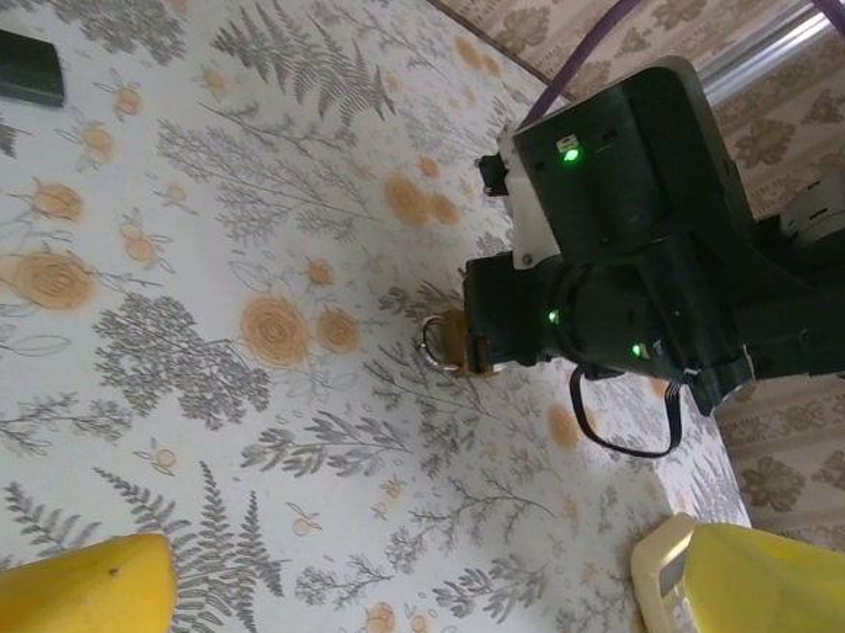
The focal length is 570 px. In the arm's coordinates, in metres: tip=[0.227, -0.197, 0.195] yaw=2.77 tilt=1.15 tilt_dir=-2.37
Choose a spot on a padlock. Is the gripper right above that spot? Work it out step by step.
Padlock: at (25, 72)
Where the gripper would land: (102, 625)
Offset right in the image ≈ -0.094 m
Offset up in the image ≈ 0.222 m
Image right, in the arm's axes = (cos(yaw), sin(yaw)) = (cos(2.77), sin(2.77)) = (-0.932, 0.363)
Image up, in the arm's axes = (-sin(yaw), cos(yaw)) = (-0.363, -0.932)
Move = offset right × image right + offset up × image up = -0.094 × (-0.932, 0.363) + 0.222 × (-0.363, -0.932) = (0.007, -0.241) m
Goal = tip + move = (0.227, -0.197) + (0.007, -0.241) = (0.234, -0.438) m
Length of the move = √(0.007² + (-0.241)²) = 0.241 m
Lined up (within 0.02 m)? 0.241 ≥ 0.02, so no
